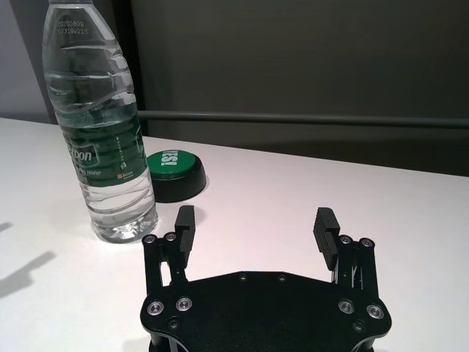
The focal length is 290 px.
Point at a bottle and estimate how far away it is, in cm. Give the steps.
Location: (86, 73)
Opposite edges: (62, 129), (135, 105)
Apparent size = sqrt((135 - 62)^2 + (129 - 105)^2) = 77 px
Actual size: about 5.6 cm
Distance = focal length * actual size / apparent size = 290 * 5.6 / 77 = 21.1 cm
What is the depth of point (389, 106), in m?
0.828
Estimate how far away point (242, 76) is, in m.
0.839
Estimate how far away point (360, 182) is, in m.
0.371
